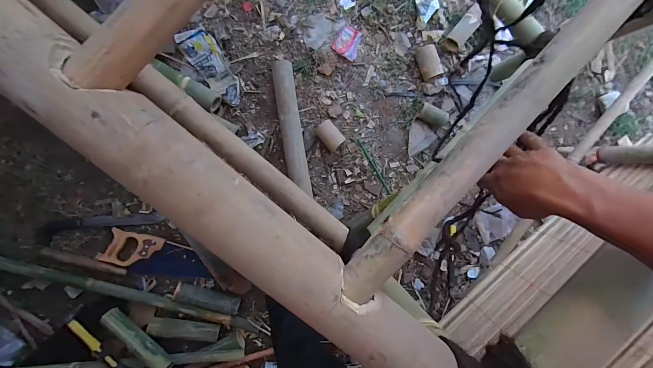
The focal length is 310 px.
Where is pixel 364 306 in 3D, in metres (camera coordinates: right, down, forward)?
(0.036, 0.116, 0.290)

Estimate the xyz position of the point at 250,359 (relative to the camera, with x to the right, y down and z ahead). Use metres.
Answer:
(-0.270, 0.622, 1.092)

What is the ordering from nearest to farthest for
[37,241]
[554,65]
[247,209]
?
[247,209]
[554,65]
[37,241]

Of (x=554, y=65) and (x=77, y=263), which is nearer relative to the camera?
(x=554, y=65)

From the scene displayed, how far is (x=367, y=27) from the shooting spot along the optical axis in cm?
110.3

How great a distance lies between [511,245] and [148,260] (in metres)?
1.333

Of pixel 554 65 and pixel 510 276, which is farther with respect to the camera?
pixel 510 276

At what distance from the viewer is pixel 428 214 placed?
0.957 feet

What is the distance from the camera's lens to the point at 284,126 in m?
1.030

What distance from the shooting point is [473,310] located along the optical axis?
1.104m

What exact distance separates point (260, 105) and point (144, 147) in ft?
2.926

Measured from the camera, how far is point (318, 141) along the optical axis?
1114mm

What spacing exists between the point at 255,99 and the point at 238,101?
0.197ft

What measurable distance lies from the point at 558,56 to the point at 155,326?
125.0 cm

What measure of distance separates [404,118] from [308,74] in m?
0.384

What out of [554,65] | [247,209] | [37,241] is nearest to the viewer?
[247,209]

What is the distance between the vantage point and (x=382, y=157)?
3.762 ft

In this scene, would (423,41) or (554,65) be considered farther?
(423,41)

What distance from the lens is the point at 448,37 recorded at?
1114mm

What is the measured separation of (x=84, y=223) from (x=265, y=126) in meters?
0.681

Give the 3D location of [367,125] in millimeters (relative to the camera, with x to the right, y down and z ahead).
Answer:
(150, -215, 1129)

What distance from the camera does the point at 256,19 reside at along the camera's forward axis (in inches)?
41.47

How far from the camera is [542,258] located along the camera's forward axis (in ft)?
3.398
